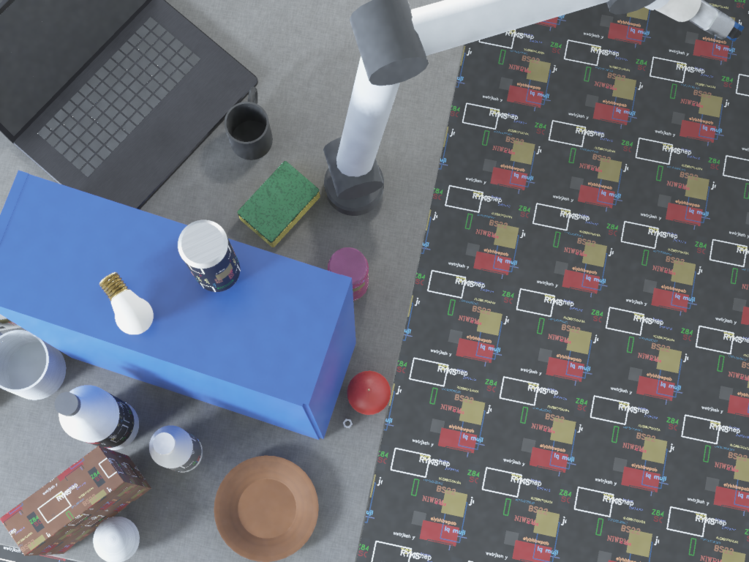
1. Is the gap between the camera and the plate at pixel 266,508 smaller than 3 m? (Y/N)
Y
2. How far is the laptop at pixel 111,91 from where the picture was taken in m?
1.95 m
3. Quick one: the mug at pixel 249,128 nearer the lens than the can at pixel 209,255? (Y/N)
N
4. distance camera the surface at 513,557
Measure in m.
2.58 m
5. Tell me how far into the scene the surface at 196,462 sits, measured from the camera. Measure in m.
1.81 m
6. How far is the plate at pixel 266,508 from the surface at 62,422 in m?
0.35 m
